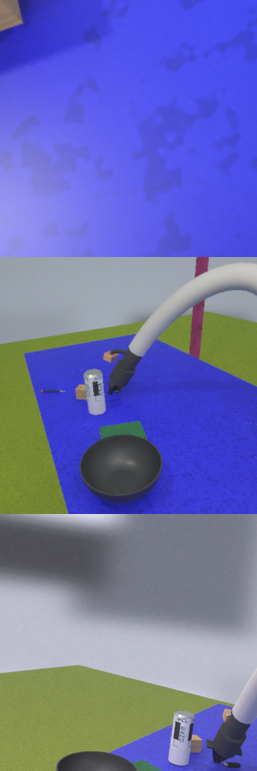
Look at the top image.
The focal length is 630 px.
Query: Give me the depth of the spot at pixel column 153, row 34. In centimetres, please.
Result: It's about 13.0 centimetres away.
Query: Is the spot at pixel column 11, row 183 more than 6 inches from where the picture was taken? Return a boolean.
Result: false
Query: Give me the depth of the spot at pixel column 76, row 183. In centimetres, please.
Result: The depth is 12.6 centimetres.
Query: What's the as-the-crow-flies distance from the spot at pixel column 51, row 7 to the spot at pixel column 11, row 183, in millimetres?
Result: 38 millimetres
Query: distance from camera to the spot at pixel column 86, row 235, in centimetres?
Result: That's 12.2 centimetres.
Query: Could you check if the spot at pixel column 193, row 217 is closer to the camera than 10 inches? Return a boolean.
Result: true
